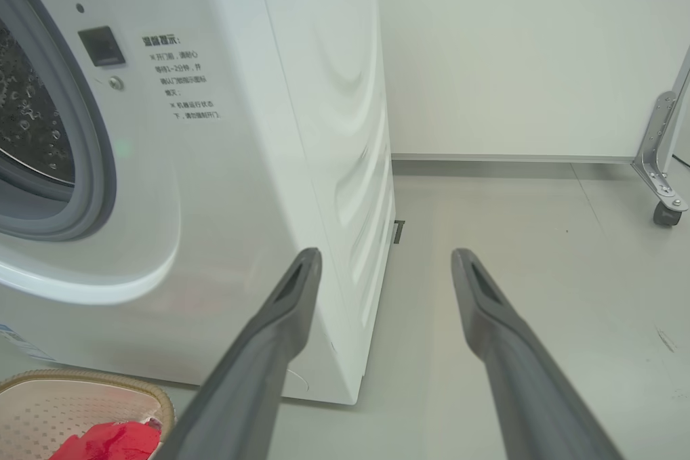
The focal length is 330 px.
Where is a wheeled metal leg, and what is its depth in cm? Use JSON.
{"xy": [673, 205], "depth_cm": 64.5}
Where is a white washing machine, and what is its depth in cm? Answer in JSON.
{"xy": [164, 122], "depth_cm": 20.0}
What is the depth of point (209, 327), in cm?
36.5
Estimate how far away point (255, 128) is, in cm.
19.7
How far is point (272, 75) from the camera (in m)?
0.210
